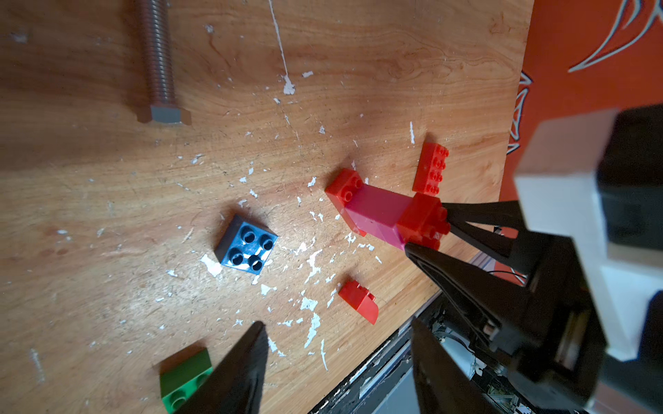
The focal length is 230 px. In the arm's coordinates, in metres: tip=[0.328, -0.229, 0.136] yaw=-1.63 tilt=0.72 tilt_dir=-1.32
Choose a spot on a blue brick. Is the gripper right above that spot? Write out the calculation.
Blue brick: pixel (245, 247)
Going straight down, the gripper lands at: (247, 246)
Offset right in the image ≈ -0.002 m
Offset up in the image ≈ -0.001 m
Image right, in the arm's axes = (cos(yaw), sin(yaw)) = (cos(-1.63), sin(-1.63)) = (-0.059, -0.998)
Image up, in the arm's axes = (-sin(yaw), cos(yaw)) = (0.998, -0.059)
Move = offset right · image right + offset up · image up = -0.002 · (-0.059, -0.998) + (-0.001) · (0.998, -0.059) = (-0.001, 0.002) m
Goal = tip + move = (0.328, -0.229) + (-0.001, 0.002) = (0.327, -0.227) m
Distance to move = √((-0.001)² + 0.002²) = 0.002 m
Lined up (within 0.02 m)? 0.002 < 0.02, so yes
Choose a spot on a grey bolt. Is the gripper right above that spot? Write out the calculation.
Grey bolt: pixel (164, 112)
Going straight down, the gripper lands at: (247, 246)
Offset right in the image ≈ -0.036 m
Offset up in the image ≈ 0.083 m
Image right, in the arm's axes = (cos(yaw), sin(yaw)) = (cos(-1.63), sin(-1.63)) = (-0.059, -0.998)
Image up, in the arm's axes = (-sin(yaw), cos(yaw)) = (0.998, -0.059)
Move = offset right · image right + offset up · image up = -0.036 · (-0.059, -0.998) + 0.083 · (0.998, -0.059) = (0.085, 0.031) m
Goal = tip + move = (0.328, -0.229) + (0.085, 0.031) = (0.413, -0.198) m
Distance to move = √(0.085² + 0.031²) = 0.090 m
Lined up (within 0.02 m)? 0.090 ≥ 0.02, so no
